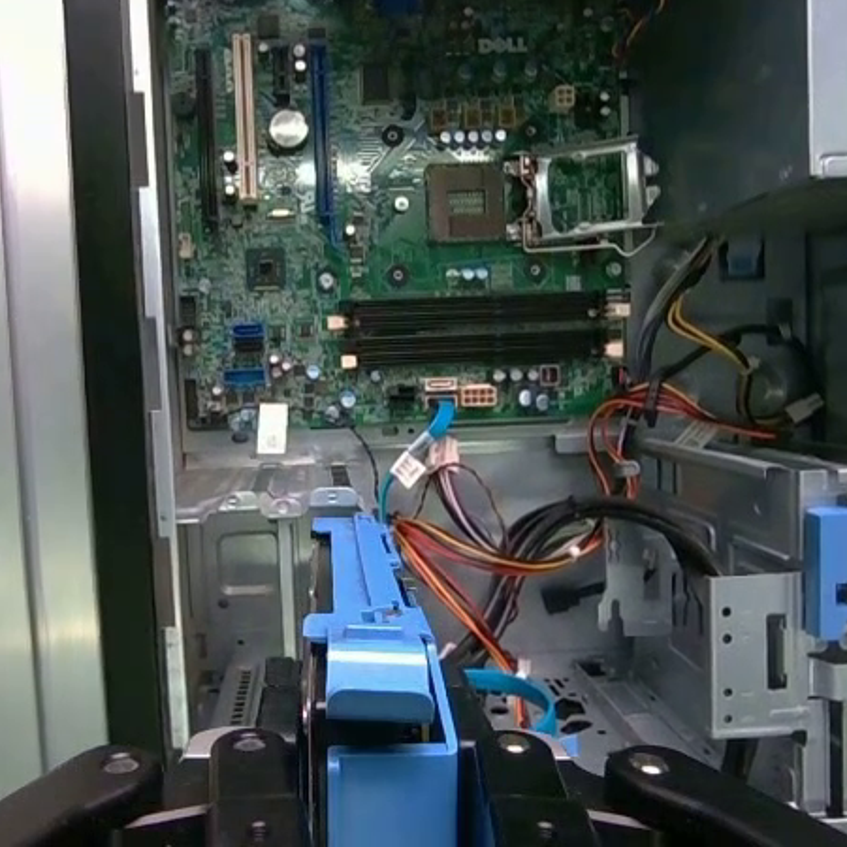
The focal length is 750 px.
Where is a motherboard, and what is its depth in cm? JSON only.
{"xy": [403, 198], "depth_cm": 39.8}
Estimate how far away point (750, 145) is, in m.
0.299
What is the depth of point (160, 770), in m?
0.102
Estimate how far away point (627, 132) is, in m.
0.398
